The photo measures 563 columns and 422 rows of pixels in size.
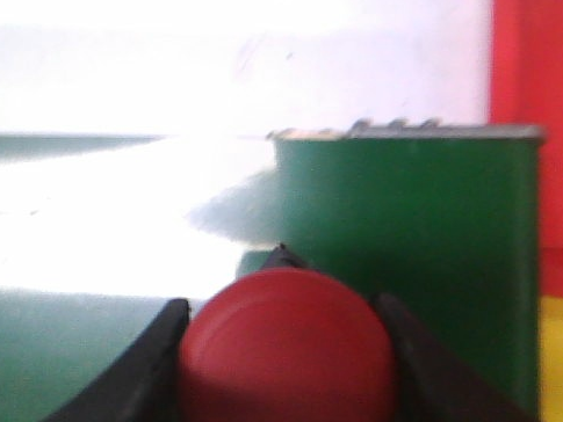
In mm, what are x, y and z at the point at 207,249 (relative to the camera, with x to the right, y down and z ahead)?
(-29, 15, 225)

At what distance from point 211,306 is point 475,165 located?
0.528 ft

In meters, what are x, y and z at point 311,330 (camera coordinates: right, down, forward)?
(0.005, 0.019, 0.090)

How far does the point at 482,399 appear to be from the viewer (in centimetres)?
7.9

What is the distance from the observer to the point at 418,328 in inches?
3.91

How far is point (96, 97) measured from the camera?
29.8 centimetres

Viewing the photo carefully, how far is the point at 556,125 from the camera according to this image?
0.293m

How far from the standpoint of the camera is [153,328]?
0.099 meters

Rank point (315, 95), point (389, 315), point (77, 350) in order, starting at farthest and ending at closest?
point (315, 95) → point (77, 350) → point (389, 315)

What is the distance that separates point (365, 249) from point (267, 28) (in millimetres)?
143

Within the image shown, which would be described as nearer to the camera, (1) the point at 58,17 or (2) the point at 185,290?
(2) the point at 185,290

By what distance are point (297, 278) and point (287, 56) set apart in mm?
222

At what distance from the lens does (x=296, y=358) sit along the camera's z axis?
8.8 cm

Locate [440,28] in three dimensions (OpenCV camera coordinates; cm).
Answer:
(8.4, -9.7, 30.0)

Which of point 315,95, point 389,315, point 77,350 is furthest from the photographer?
point 315,95

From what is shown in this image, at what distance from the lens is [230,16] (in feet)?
0.997

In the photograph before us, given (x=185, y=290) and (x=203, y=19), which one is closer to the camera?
(x=185, y=290)

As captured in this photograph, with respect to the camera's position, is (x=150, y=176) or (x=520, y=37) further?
(x=520, y=37)

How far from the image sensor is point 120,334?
222 mm

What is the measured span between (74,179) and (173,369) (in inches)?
6.07

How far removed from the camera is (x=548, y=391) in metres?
0.281

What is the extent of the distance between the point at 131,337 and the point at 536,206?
0.543ft

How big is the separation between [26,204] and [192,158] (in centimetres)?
6.8
